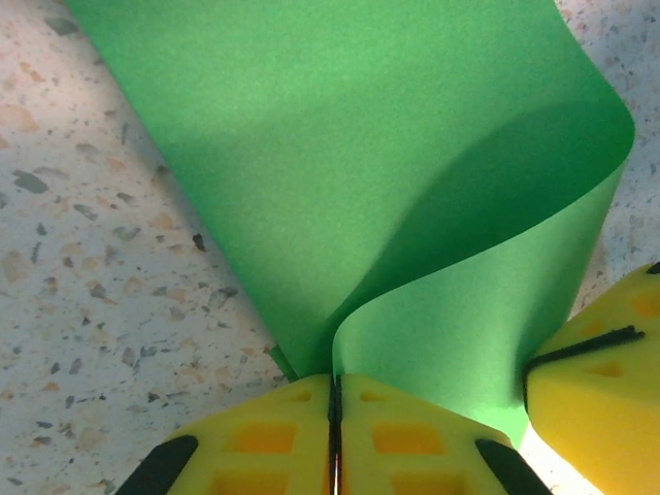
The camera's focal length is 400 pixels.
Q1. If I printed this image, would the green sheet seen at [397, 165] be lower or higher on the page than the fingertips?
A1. higher

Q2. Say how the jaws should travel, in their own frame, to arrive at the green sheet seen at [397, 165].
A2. 0.013 meters to the right, 0.049 meters up, 0.019 meters forward

